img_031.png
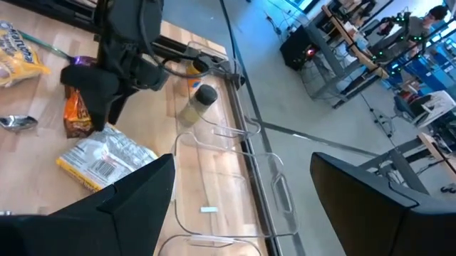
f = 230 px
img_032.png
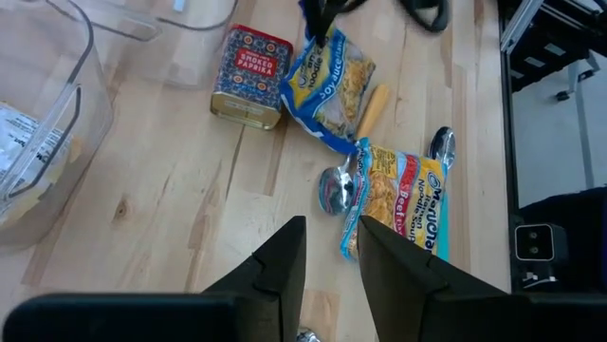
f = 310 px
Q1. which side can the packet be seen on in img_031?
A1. Left

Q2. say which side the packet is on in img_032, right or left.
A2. Right

